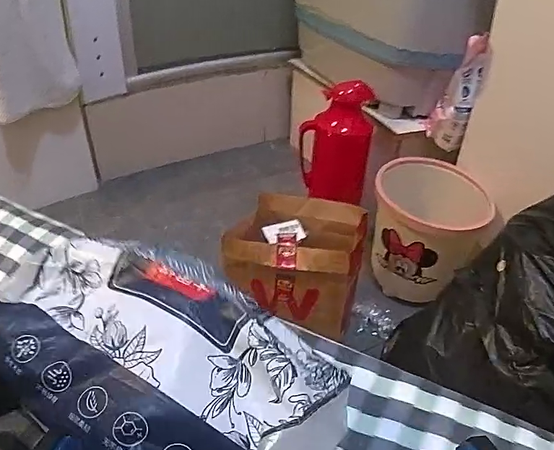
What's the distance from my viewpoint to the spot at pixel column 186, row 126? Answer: Around 124.2 centimetres.
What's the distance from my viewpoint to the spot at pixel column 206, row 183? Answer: Around 121.7 centimetres.
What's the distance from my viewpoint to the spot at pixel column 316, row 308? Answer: Around 68.5 centimetres.
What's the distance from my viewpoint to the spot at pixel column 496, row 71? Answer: Around 72.4 centimetres.
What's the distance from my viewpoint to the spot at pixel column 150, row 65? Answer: Around 111.0 centimetres.
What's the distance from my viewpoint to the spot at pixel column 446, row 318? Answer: Around 66.3 centimetres.
